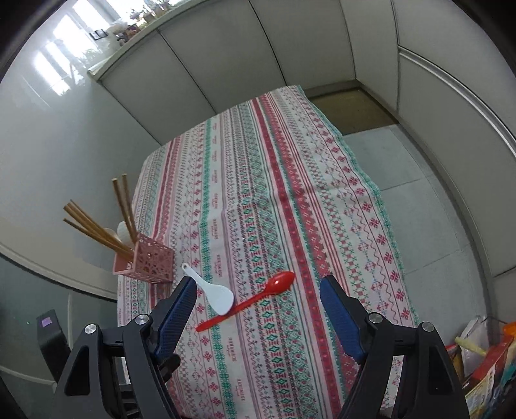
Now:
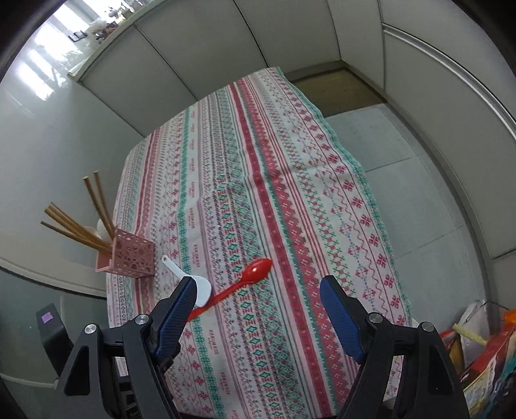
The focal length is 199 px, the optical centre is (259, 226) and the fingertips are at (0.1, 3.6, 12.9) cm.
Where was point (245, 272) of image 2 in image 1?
[269, 284]
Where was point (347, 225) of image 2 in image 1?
[365, 243]
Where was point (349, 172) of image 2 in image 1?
[368, 194]
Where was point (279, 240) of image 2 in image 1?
[302, 255]
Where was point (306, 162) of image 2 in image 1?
[328, 183]
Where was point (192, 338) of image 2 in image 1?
[209, 345]
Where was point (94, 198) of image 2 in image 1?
[121, 200]
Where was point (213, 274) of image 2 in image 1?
[236, 284]
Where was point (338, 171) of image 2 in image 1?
[358, 193]
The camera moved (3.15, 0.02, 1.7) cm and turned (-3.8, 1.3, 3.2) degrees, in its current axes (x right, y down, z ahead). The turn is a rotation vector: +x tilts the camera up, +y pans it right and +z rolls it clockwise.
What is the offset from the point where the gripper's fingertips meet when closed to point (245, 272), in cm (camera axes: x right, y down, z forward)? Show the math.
Match in image 1: (269, 284)
Lens distortion: small
With the camera's turn undone = (269, 284) rotated by (3.8, -1.3, -3.2) degrees = (267, 269)
Disparity in x = 267 − 245 = 22 px
Pixels from centre = 267 − 259 = 8 px
Depth = (focal length × move right − pixels from centre × move ahead) / disparity = (199 × 3.15 − 8 × 1.7) / 22 = (626.85 − 13.6) / 22 = 613.25 / 22 = 27.9 cm
Right of the camera ≈ -1.9 cm
Down from the camera ≈ 6.6 cm
From the fingertips = (right, down, depth) − fingertips = (-1.9, 6.6, 27.9) − (0.1, 3.6, 12.9) = (-2.0, 3.0, 15.0) cm
Is that point where the fingertips would close? no
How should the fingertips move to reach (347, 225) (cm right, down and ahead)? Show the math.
Match in image 1: (365, 243)
Lens distortion: too large to triangulate
Depth by eye ≈ 24.7 cm
Right of the camera ≈ 11.8 cm
Down from the camera ≈ -0.1 cm
From the fingertips = (right, down, depth) − fingertips = (11.8, -0.1, 24.7) − (0.1, 3.6, 12.9) = (11.7, -3.7, 11.8) cm
Is that point where the fingertips would close? no
